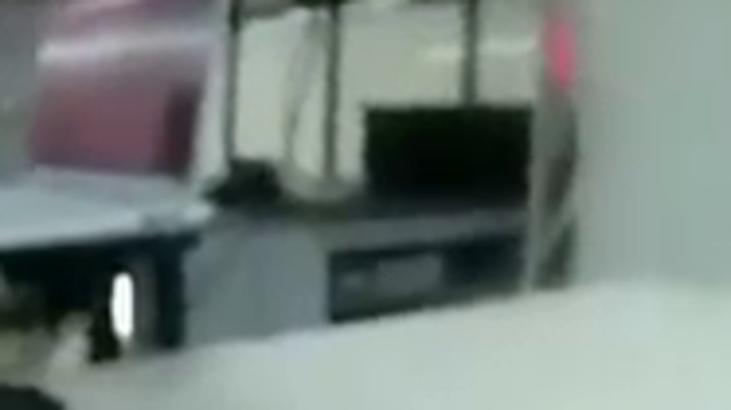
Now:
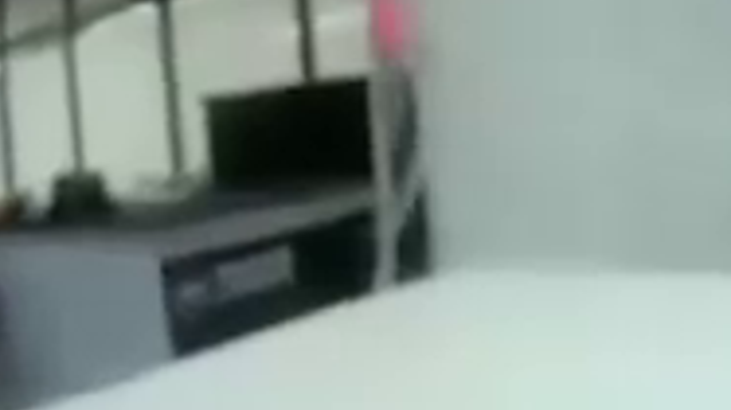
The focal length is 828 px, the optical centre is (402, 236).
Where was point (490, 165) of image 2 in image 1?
[636, 203]
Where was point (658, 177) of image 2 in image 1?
out of view
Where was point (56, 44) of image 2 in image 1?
[221, 36]
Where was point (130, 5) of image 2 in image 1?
[298, 9]
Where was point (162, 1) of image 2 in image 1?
[330, 9]
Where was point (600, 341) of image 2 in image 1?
out of view
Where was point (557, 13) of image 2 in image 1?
[714, 68]
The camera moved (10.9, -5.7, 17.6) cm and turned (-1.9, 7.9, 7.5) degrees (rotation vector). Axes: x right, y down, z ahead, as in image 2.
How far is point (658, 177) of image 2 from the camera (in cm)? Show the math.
In image 1: out of view, so can't triangulate
Depth by eye ≈ 253.2 cm
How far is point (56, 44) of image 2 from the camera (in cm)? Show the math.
In image 1: (221, 36)
Lens distortion: too large to triangulate
Depth by eye ≈ 459.2 cm
